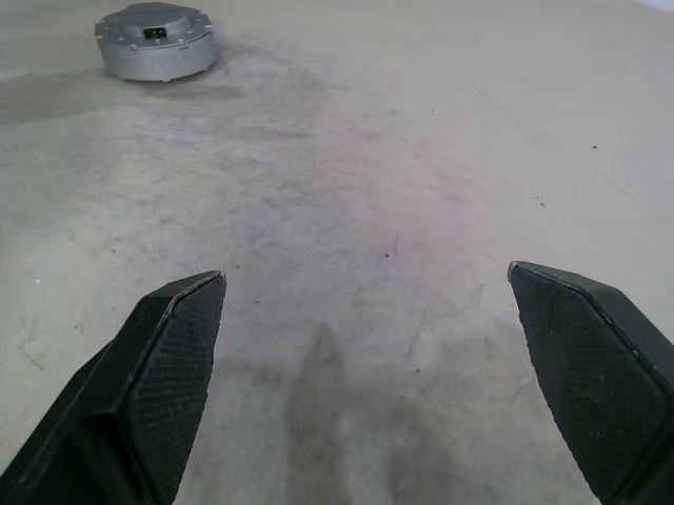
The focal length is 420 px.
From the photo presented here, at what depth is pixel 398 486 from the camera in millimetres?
125

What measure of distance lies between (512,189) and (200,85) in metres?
0.243

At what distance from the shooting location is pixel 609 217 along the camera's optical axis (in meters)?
0.208

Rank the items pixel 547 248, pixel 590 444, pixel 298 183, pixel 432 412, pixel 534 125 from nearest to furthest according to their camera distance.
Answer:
pixel 590 444
pixel 432 412
pixel 547 248
pixel 298 183
pixel 534 125

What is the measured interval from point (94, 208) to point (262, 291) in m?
0.112

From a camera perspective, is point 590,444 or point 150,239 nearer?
point 590,444

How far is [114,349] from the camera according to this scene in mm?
65

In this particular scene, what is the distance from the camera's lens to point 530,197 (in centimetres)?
22.0

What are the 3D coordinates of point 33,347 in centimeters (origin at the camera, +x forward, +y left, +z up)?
(15.8, 11.6, -3.8)

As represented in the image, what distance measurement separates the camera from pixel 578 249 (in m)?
0.192

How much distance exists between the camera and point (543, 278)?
0.286ft

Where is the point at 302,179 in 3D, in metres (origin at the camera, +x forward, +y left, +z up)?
(0.235, 0.017, 0.040)

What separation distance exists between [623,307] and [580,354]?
0.011 metres

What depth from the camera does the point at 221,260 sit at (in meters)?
0.191

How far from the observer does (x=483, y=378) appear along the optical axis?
0.149m

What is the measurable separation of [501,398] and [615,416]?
0.083m

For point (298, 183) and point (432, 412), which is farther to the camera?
point (298, 183)
